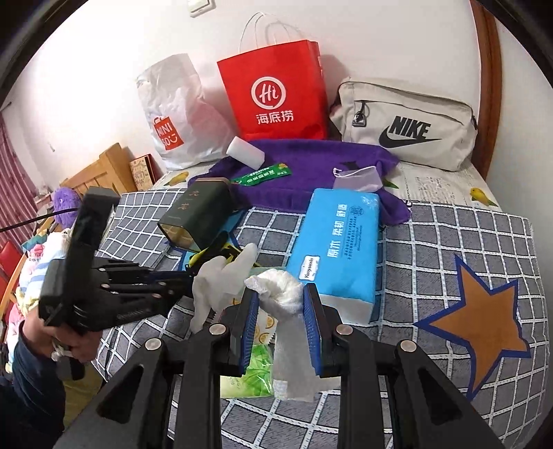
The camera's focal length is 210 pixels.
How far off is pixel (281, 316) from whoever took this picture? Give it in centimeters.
I'd say 11.1 cm.
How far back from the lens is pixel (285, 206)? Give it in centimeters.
The camera is 33.7 cm from pixel (285, 206).
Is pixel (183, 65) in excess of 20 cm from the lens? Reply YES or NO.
YES
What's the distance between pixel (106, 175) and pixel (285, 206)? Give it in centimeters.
Somewhere around 110.5 cm.
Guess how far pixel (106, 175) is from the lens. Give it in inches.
It's 32.7 in away.
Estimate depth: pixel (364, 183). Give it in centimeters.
Approximately 29.8 cm.
